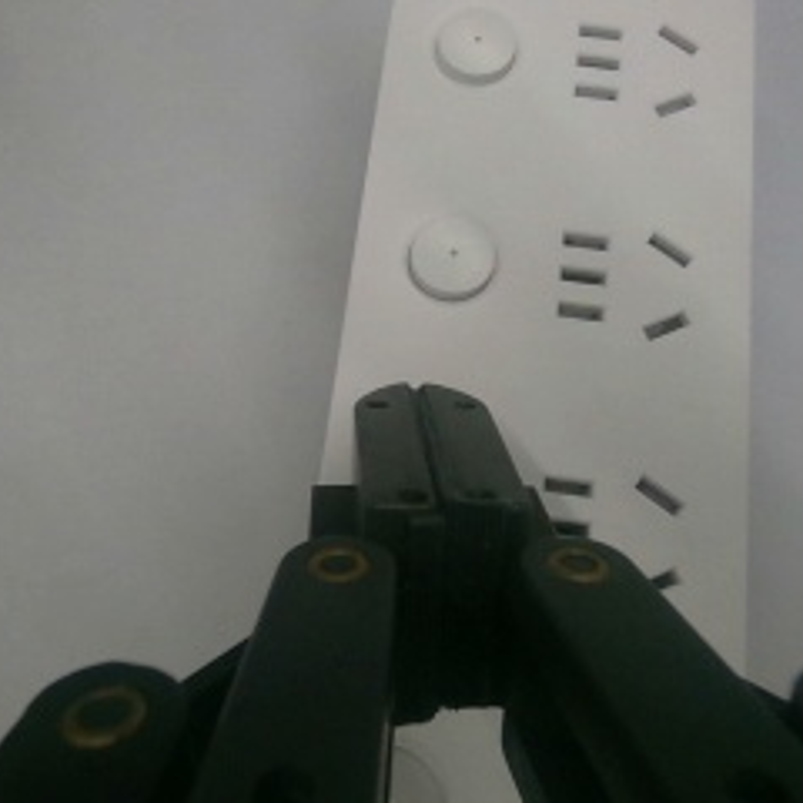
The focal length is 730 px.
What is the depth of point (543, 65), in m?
0.132
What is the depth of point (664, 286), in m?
0.122
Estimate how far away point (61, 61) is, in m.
0.170
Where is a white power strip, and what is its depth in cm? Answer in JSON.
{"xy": [553, 292], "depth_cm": 12.2}
